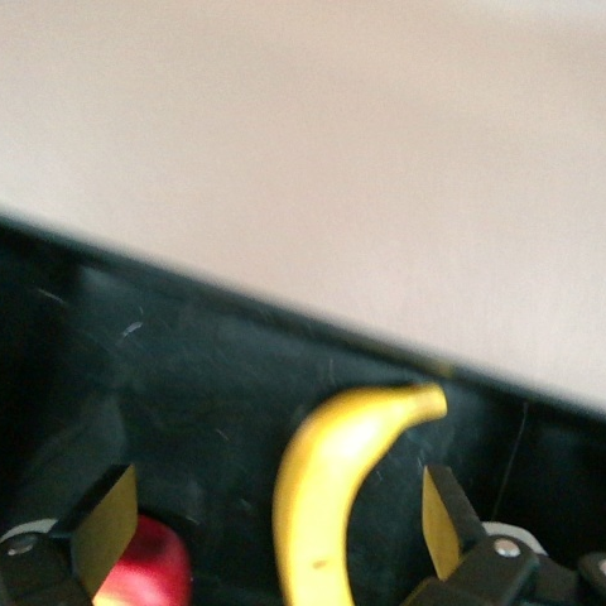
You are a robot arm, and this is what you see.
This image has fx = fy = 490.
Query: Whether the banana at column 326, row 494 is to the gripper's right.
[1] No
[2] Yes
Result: 2
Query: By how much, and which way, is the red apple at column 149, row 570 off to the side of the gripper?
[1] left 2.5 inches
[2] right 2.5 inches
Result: 1
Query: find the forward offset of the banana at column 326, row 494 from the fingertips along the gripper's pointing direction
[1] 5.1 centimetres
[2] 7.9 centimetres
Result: 2
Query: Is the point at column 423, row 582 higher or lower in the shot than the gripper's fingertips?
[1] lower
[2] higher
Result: 1
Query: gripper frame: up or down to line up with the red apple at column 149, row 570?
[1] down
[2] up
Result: 1
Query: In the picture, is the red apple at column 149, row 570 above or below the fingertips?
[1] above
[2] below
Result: 2
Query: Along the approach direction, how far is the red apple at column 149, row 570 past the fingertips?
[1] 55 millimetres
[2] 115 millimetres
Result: 1
